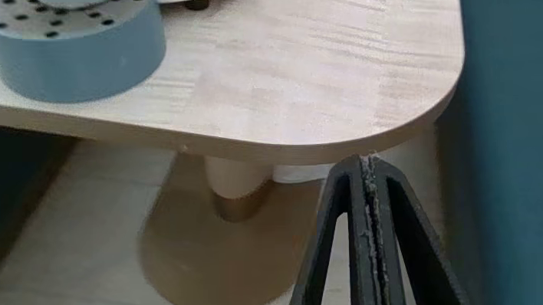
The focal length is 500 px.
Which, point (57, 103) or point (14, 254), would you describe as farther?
point (14, 254)

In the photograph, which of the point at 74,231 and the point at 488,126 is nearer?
the point at 488,126

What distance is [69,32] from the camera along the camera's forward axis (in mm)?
323

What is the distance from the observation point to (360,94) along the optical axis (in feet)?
1.098

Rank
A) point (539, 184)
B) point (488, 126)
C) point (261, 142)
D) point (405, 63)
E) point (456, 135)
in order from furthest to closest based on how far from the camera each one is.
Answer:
1. point (456, 135)
2. point (488, 126)
3. point (539, 184)
4. point (405, 63)
5. point (261, 142)

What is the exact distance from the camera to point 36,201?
1136 millimetres

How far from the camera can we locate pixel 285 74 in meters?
0.359

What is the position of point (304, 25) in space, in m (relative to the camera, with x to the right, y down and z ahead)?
(0.028, -0.102, 0.405)

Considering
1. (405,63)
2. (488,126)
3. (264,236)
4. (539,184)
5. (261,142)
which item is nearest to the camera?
(261,142)

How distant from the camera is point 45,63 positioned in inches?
12.76

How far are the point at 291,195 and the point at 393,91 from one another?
0.819 meters

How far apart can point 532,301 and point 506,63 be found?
0.494 m

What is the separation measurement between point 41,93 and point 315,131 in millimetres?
181

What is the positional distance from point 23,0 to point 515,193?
625 mm

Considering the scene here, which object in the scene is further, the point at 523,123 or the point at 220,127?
the point at 523,123

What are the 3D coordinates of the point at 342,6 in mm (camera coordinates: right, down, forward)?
(61, -123, 423)

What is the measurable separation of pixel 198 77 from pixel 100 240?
2.704ft

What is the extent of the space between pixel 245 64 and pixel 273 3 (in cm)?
9.1

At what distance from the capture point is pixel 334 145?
11.98 inches

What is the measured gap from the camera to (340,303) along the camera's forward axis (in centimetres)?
99.8

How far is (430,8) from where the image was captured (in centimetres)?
40.8

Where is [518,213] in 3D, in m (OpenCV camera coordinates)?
(0.342, 0.083, 0.643)

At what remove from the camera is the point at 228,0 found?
0.441 metres
